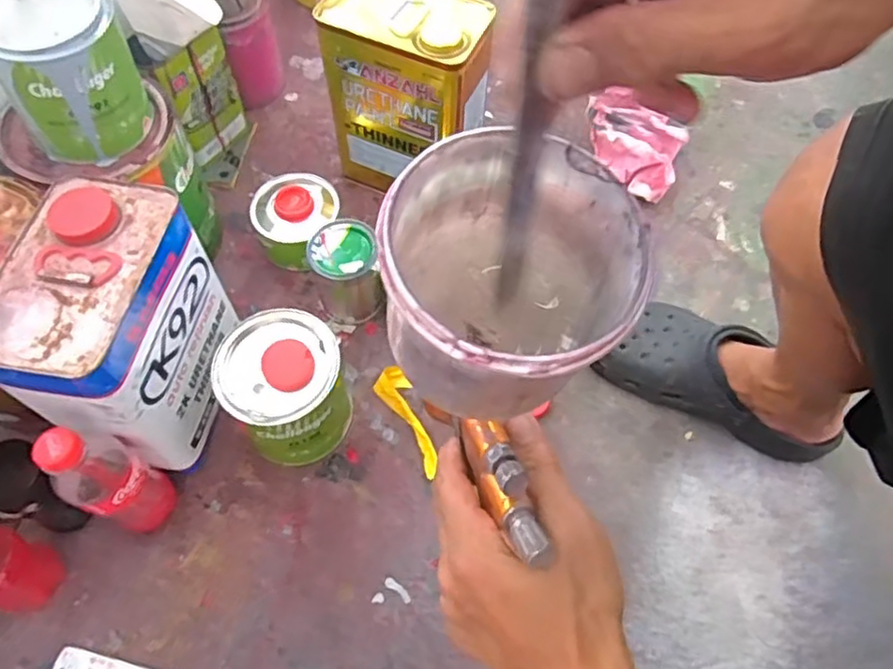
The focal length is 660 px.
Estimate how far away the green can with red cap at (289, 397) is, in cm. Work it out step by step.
Edges: (284, 309), (284, 466)
Physical span ≈ 15.2 cm
Span in the image = 466 - 309 = 157 px
Distance = focal length × physical span / span in the image = 660 × 15.2 / 157 = 63.9 cm
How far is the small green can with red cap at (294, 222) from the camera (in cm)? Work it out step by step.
Edges: (295, 173), (295, 271)
Physical span ≈ 12.0 cm
Span in the image = 271 - 173 = 98 px
Distance = focal length × physical span / span in the image = 660 × 12.0 / 98 = 80.8 cm
